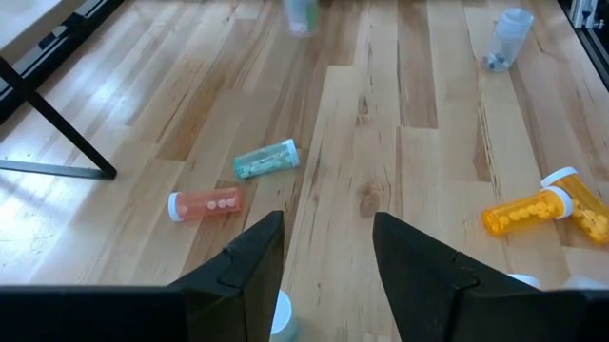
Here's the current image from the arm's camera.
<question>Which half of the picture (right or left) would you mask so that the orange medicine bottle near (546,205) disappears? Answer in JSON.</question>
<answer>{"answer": "right"}</answer>
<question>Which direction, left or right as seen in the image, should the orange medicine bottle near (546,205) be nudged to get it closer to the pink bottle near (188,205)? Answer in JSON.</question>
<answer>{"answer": "left"}</answer>
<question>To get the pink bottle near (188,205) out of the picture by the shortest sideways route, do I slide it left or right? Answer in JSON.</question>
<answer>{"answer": "left"}</answer>
